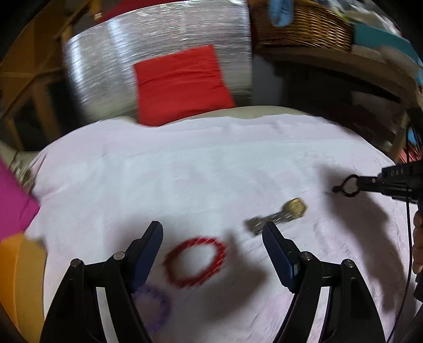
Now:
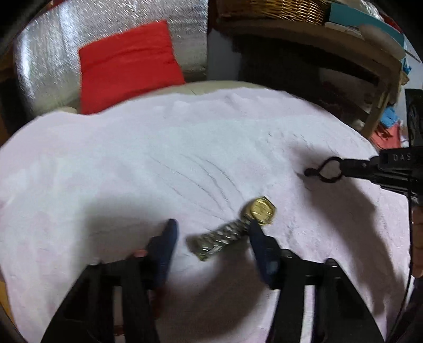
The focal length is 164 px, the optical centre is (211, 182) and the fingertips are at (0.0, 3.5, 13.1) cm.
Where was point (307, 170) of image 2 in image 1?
[333, 187]
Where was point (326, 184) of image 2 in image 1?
[347, 197]
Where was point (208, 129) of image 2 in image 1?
[257, 147]
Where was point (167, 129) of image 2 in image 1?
[223, 145]
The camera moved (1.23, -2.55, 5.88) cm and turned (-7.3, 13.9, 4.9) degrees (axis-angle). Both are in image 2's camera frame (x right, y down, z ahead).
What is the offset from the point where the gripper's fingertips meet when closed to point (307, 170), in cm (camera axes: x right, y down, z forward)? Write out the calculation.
Match in image 1: (333, 187)
Lens distortion: too large to triangulate
Depth by eye ≈ 17.9 cm
Right of the camera ≈ 12.0 cm
Down from the camera ≈ -1.5 cm
From the fingertips = (right, down, depth) − fingertips = (12.0, -1.5, 17.9) − (0.0, 3.5, 13.1) = (12.0, -5.0, 4.8) cm
If I closed now, would that point be between the fingertips? no
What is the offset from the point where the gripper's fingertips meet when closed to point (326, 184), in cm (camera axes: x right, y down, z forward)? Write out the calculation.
Match in image 1: (347, 197)
Lens distortion: too large to triangulate
Depth by eye ≈ 17.3 cm
Right of the camera ≈ 14.9 cm
Down from the camera ≈ 0.2 cm
From the fingertips = (right, down, depth) − fingertips = (14.9, 0.2, 17.3) − (0.0, 3.5, 13.1) = (14.9, -3.3, 4.2) cm
If I closed now, would that point be between the fingertips? no
